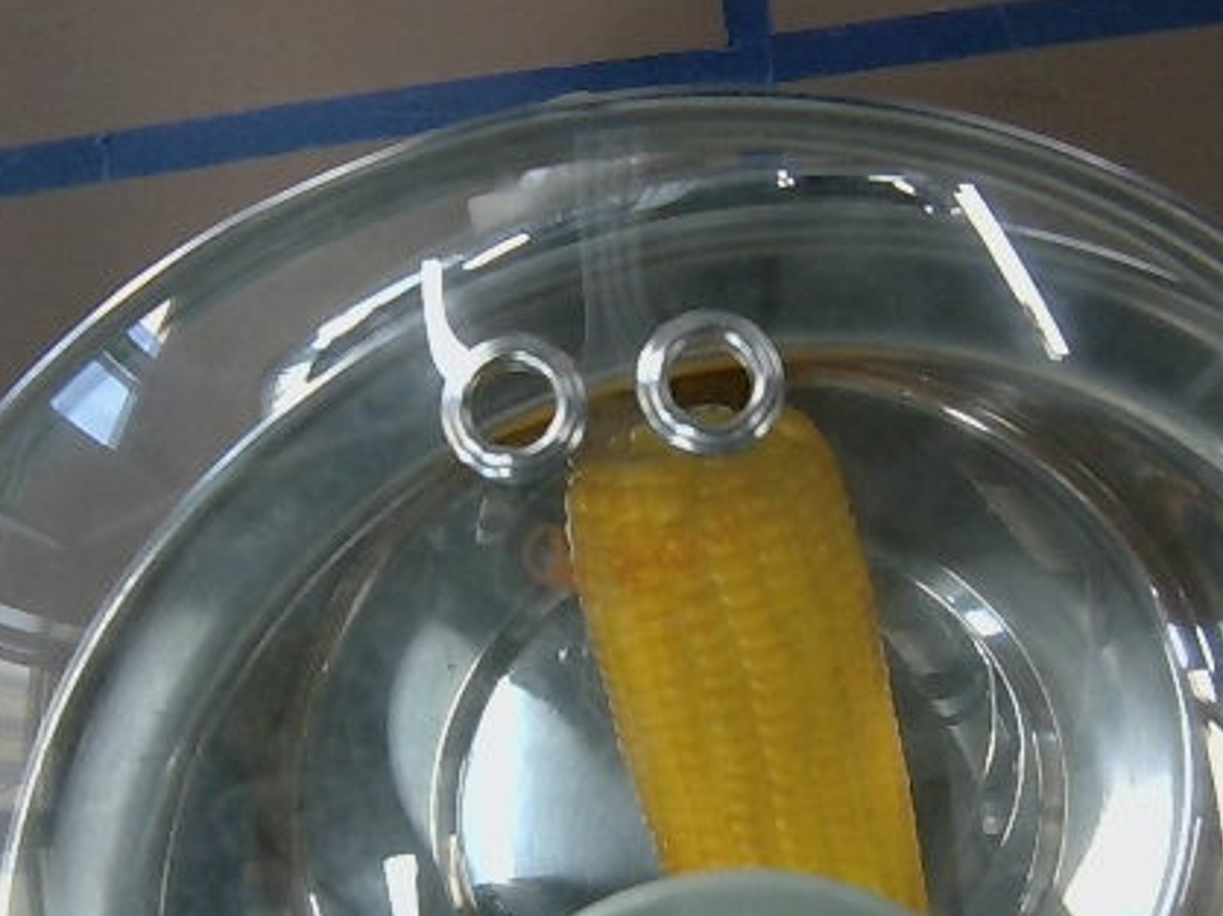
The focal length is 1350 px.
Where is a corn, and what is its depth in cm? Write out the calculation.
Position in the image: (724, 572)
Opposite edges: (609, 700), (882, 647)
Size in pixels = √((882 - 609)² + (700 - 647)²) = 278 px
Physical size ≈ 4.9 cm
Distance = focal length · physical size / size in pixels = 1350 · 4.9 / 278 = 23.8 cm
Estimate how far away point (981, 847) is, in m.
0.285
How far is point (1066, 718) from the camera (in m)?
0.276
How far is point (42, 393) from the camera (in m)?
0.170
